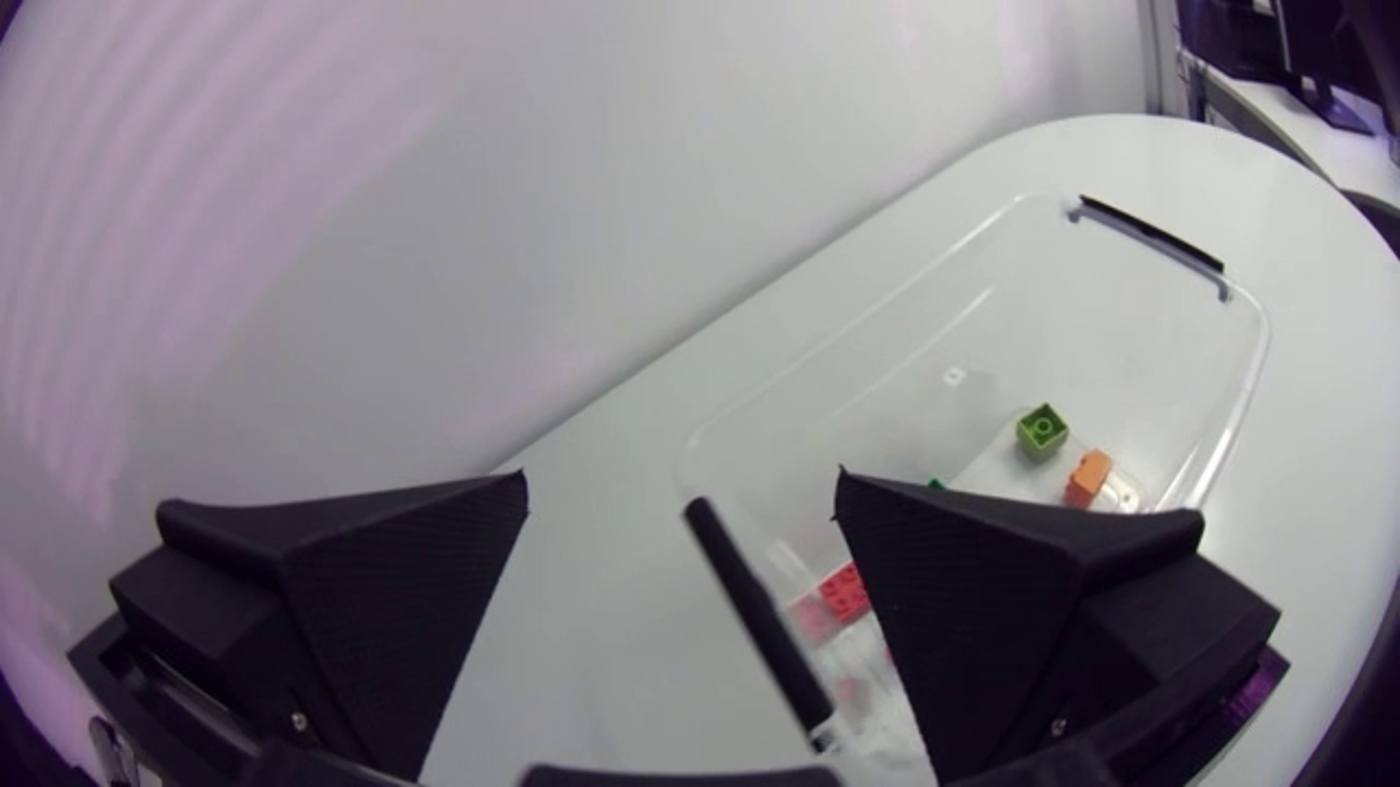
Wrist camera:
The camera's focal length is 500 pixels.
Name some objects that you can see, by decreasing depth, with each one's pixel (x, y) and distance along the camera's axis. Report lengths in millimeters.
green toy brick: [1042, 431], 294 mm
red toy brick: [843, 593], 283 mm

